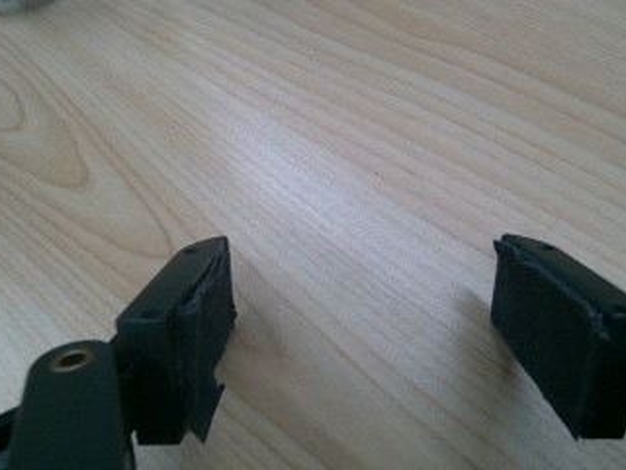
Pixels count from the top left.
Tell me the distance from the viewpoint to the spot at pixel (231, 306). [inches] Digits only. 4.2
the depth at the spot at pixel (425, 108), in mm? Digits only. 144
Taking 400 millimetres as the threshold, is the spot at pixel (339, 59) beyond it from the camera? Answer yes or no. No
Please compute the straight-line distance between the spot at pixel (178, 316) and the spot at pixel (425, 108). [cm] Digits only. 11.2
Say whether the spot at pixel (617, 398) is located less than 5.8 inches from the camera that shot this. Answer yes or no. Yes
